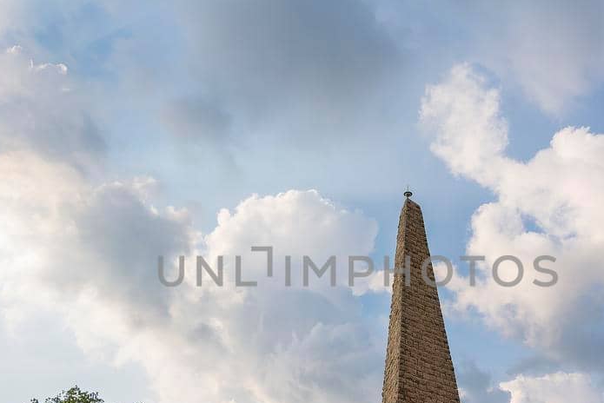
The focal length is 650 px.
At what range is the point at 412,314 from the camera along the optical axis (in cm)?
2183

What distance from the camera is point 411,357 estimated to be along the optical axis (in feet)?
68.5

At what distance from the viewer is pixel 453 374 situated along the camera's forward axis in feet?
70.9

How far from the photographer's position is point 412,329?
21.5 metres

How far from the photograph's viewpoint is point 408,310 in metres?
21.8
